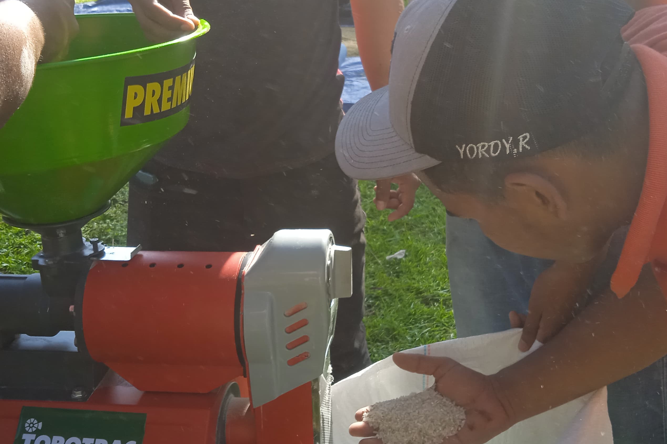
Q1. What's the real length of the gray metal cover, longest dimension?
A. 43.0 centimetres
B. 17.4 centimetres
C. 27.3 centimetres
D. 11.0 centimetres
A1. B.

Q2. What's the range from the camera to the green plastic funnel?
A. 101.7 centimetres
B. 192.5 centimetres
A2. A.

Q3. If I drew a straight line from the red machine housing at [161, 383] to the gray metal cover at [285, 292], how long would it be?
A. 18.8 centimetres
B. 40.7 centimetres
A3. A.

